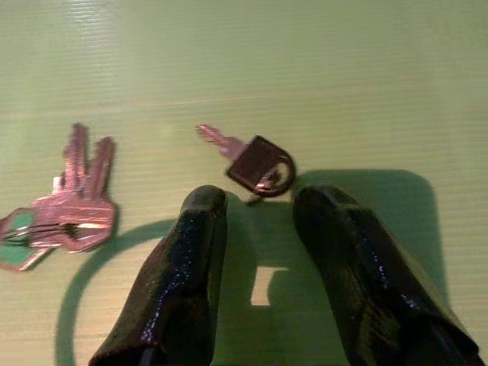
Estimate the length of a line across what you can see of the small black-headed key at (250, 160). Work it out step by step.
Physical span ≈ 4.4 cm
Edges: (197, 128), (291, 185)
Apparent span = √((291 − 197)² + (185 − 128)²) = 110 px
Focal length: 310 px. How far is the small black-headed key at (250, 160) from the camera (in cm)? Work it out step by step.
Depth = focal length × physical span / apparent span = 310 × 4.4 / 110 = 12.4 cm
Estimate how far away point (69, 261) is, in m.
0.11
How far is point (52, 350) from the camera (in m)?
0.10
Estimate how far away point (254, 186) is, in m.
0.11
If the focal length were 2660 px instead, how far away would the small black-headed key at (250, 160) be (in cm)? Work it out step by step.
Depth = focal length × physical span / apparent span = 2660 × 4.4 / 110 = 106.4 cm
